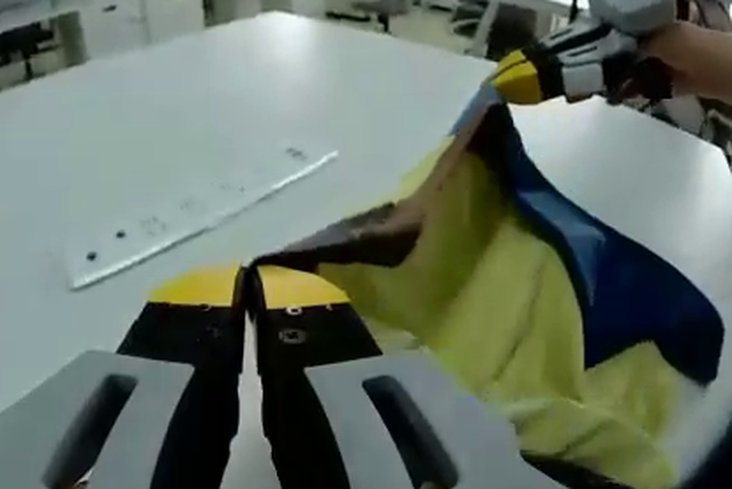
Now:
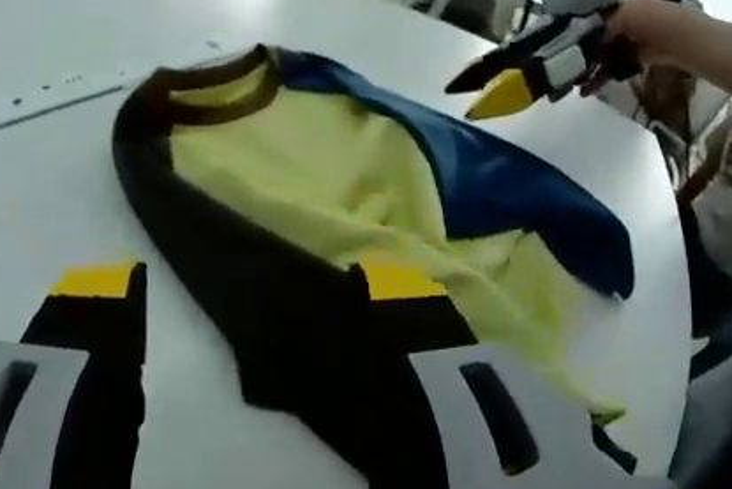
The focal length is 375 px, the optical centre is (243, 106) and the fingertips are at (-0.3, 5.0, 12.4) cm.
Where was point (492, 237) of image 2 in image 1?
[617, 360]
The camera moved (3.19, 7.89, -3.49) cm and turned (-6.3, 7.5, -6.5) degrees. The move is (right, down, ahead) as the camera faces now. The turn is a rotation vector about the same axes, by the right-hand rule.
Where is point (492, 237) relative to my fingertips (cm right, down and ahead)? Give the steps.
Same point in image 1: (617, 360)
Lens distortion: too large to triangulate
Depth by eye ≈ 19.2 cm
Right of the camera ≈ 16.1 cm
Down from the camera ≈ 8.5 cm
Offset = (right, down, depth) − fingertips = (16.1, 8.5, 19.2) − (-0.3, 5.0, 12.4) = (16.4, 3.5, 6.8) cm
Is that point where the fingertips would close? no
